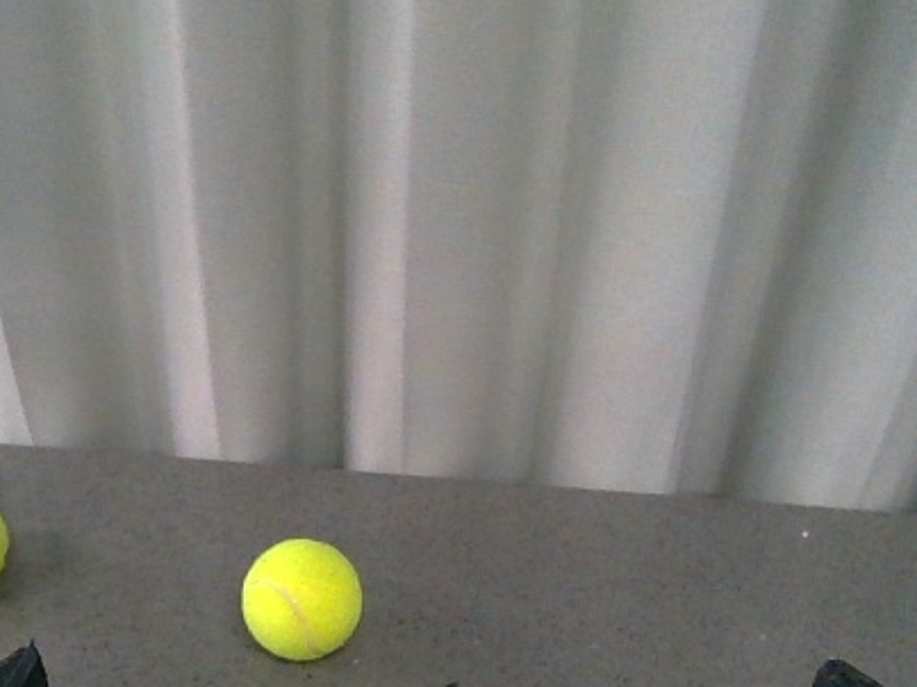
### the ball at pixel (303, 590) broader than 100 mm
nope

